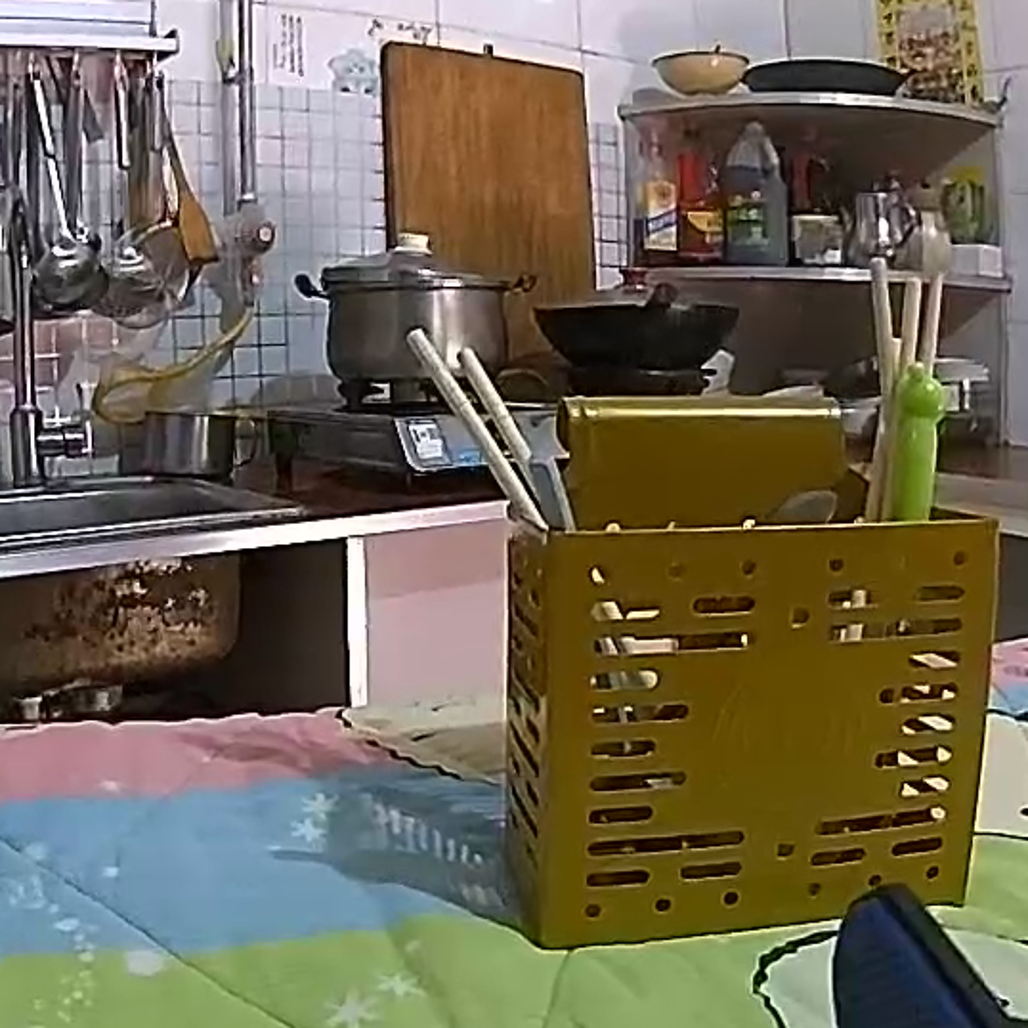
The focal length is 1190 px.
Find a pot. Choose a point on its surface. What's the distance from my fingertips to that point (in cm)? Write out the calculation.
Where the fingertips would meet: pixel (338, 881), depth: about 13.1 cm
Pot: pixel (400, 291), depth: about 147.5 cm
Forward = object depth - fingertip depth = 147.5 - 13.1 = 134.4 cm
Right of the fingertips: about 7.6 cm
Down from the fingertips: about -39.3 cm
Total distance = sqrt(forward^2 + right^2 + down^2) = sqrt(134.4^2 + 7.6^2 + (-39.3)^2) = 140.2 cm
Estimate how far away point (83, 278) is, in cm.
155.1
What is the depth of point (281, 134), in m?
1.76
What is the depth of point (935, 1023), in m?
0.09
